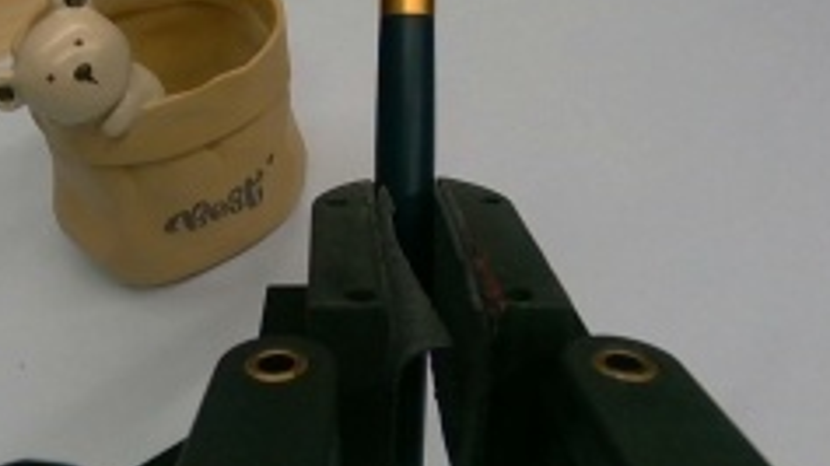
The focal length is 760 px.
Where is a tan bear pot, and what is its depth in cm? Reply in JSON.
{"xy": [169, 120], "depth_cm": 20.2}
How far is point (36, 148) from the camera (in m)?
0.298
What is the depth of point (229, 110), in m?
0.211
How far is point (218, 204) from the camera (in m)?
0.232
